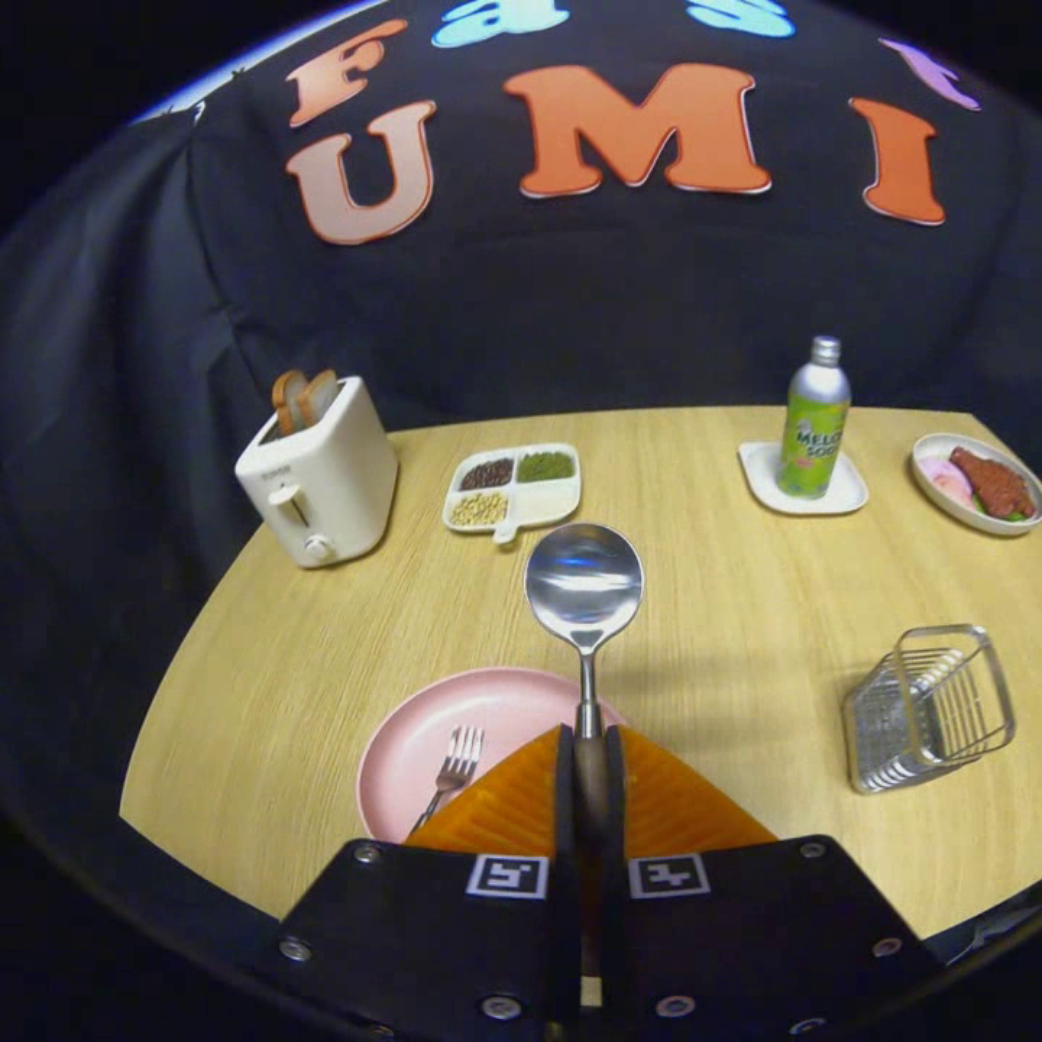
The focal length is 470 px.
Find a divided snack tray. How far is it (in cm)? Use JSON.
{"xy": [543, 501], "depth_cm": 52.7}
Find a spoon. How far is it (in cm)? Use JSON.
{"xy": [575, 610], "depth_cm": 15.2}
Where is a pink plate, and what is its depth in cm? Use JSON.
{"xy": [517, 704], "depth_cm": 33.7}
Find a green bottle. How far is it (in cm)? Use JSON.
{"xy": [819, 385], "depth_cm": 39.1}
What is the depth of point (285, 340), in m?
0.738
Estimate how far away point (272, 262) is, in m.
0.585
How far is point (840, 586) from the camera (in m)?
0.397
